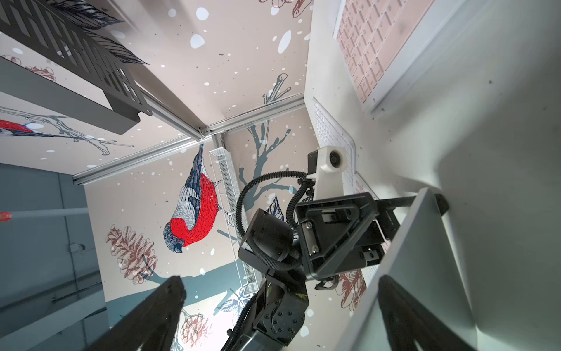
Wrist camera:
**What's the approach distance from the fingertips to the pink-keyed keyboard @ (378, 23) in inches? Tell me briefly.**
Still 6.5 inches.

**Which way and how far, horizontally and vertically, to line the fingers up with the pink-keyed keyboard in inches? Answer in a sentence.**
3.7 inches to the right and 4.8 inches up should do it.

